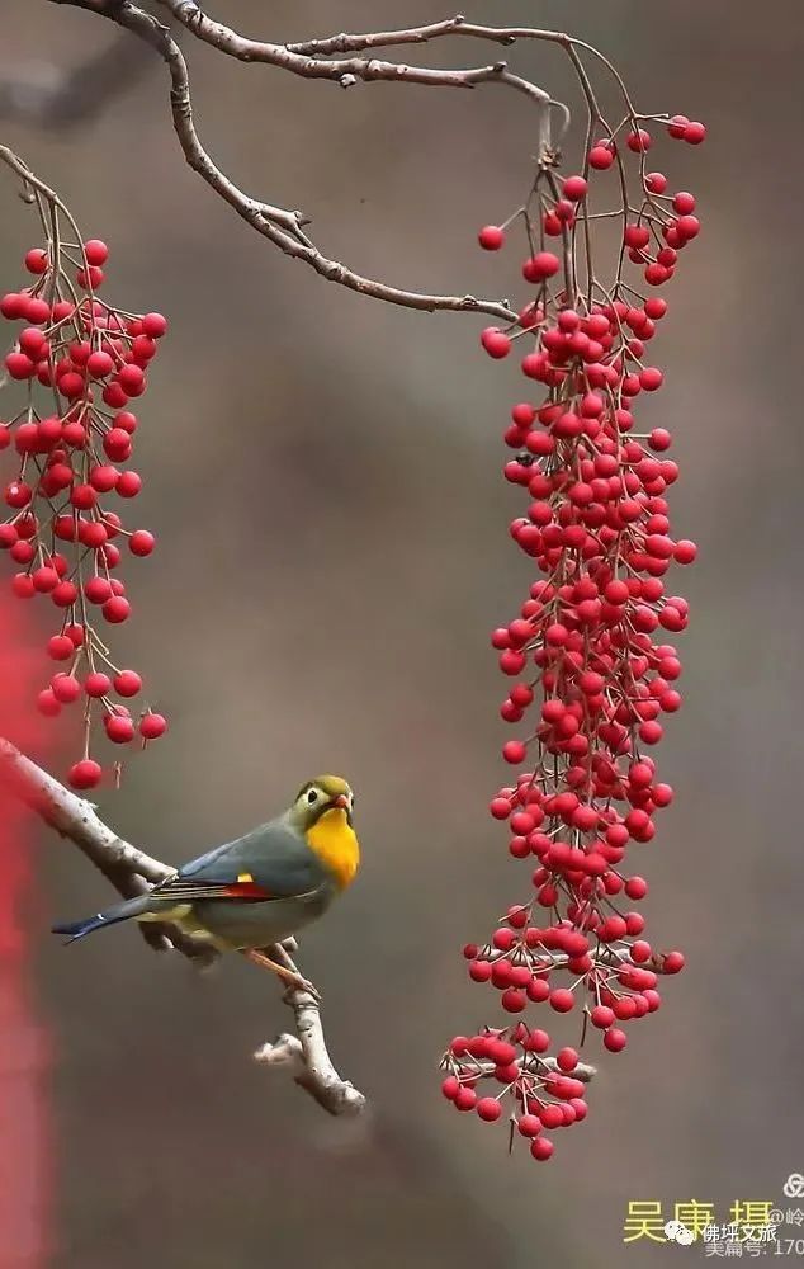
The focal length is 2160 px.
Q1. Does the small bird measure wider than 3 centimeters across? Yes or no?
A1. Yes

Q2. Find the depth of the bright red berry bunch @ (580, 635). I need it in centimetres.
A2. Roughly 75.0 centimeters

Q3. How long is the bright red berry bunch @ (580, 635), as best you can tell? I need it in centimetres.
A3. Roughly 36.9 centimeters

